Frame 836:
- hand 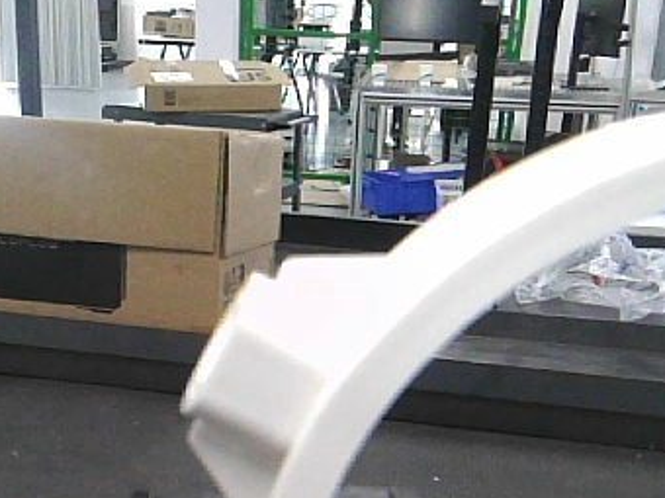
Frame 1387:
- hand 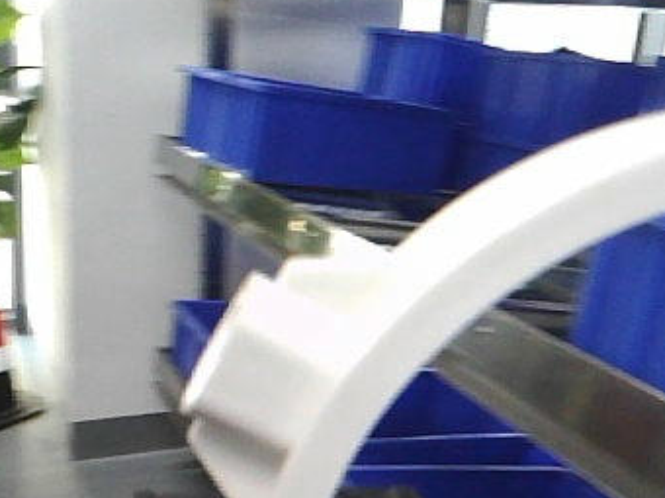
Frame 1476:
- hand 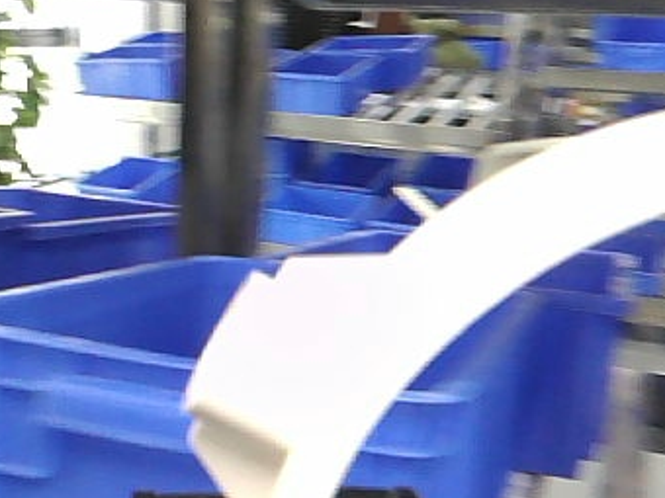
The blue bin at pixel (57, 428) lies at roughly 49.1 centimetres from the camera.
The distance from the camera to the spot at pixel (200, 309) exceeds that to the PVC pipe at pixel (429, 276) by 80.4 centimetres.
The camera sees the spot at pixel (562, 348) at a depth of 90.5 centimetres.
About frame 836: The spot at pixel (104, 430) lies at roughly 93.8 centimetres from the camera.
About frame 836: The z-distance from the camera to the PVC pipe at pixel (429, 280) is 9.0 centimetres.
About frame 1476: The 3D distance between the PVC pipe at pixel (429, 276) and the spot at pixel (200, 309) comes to 81.7 centimetres.
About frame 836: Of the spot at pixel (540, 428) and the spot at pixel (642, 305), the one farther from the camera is the spot at pixel (642, 305).
